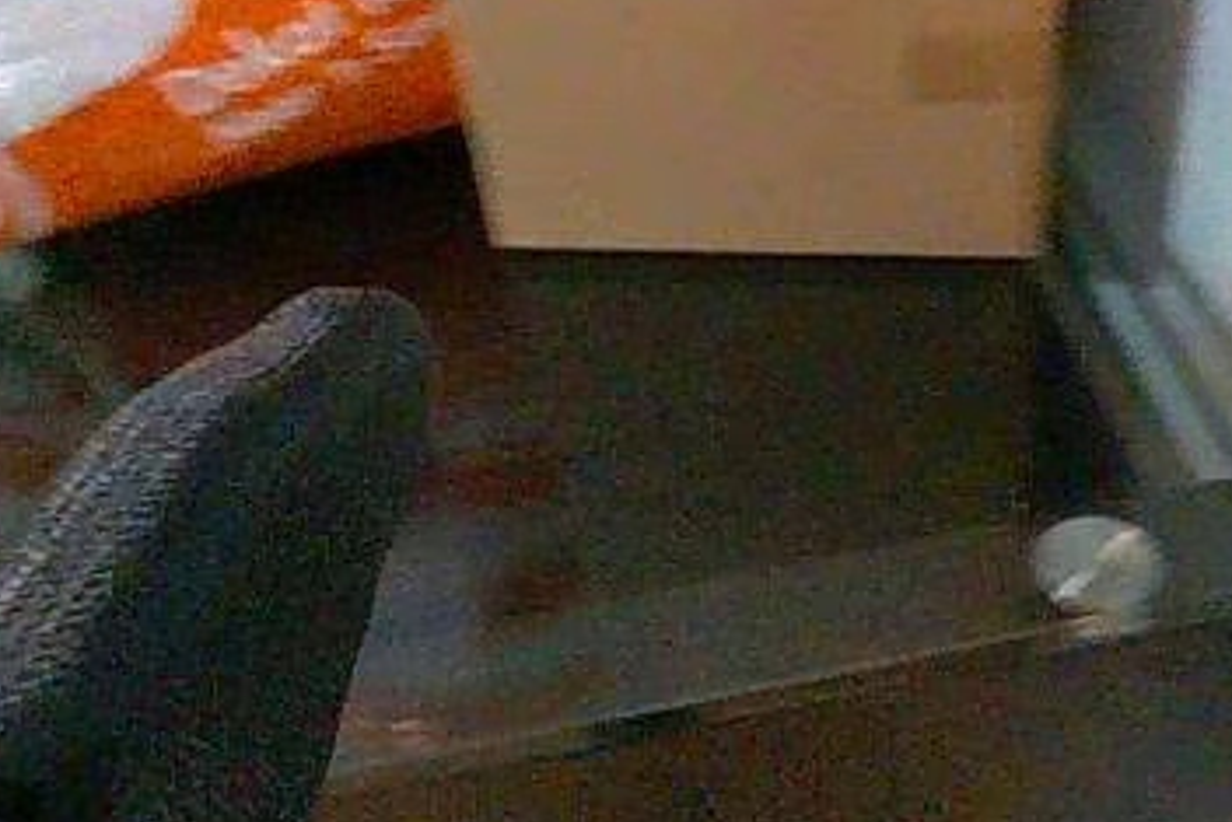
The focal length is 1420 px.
Width of the round metal stud please. Use centimetres. Answer: 3.2 centimeters
So how far away from us is the round metal stud in this picture in centimetres? Answer: 35.4 centimeters
